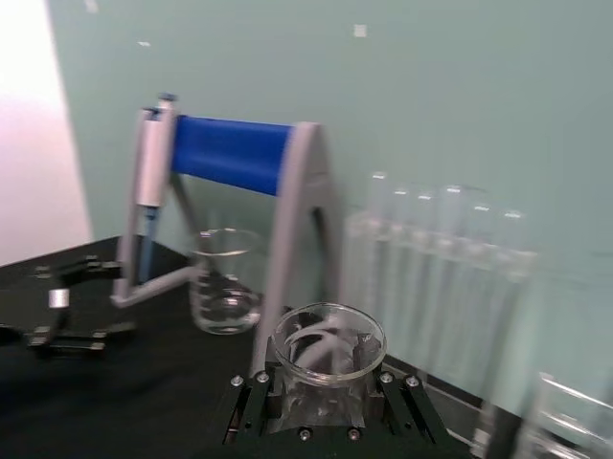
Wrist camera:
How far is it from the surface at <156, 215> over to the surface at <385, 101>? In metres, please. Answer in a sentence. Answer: Measured in 3D, the distance from the surface at <156, 215> to the surface at <385, 101> is 0.298 m.
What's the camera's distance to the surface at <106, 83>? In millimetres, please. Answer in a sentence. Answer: From the lens, the surface at <106, 83> is about 739 mm away.
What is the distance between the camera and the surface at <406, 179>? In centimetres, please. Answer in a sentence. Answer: In this image, the depth of the surface at <406, 179> is roughly 38.3 cm.
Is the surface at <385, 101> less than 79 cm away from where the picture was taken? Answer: yes
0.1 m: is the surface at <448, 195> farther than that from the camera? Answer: yes
